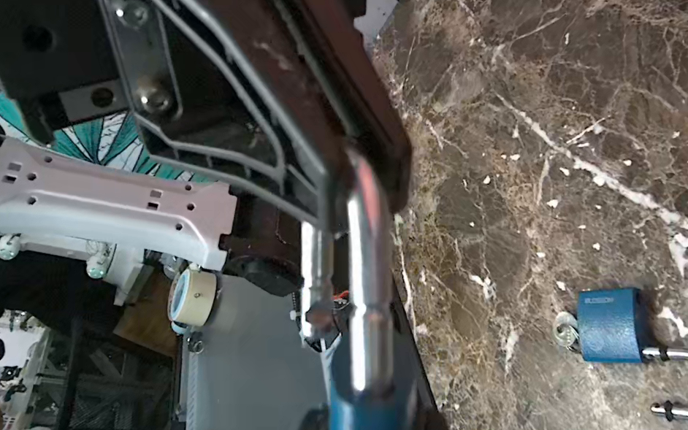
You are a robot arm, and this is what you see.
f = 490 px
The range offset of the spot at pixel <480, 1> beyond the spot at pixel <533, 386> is 14 centimetres.
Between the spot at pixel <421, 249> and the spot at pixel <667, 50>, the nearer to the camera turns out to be the spot at pixel <667, 50>.
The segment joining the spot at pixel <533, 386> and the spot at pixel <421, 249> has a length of 16 centimetres.
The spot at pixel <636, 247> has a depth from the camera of 29 centimetres.
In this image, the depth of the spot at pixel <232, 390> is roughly 71 centimetres.
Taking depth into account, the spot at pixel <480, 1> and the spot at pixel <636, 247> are 29 centimetres apart.
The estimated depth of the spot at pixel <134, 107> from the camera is 12 centimetres.
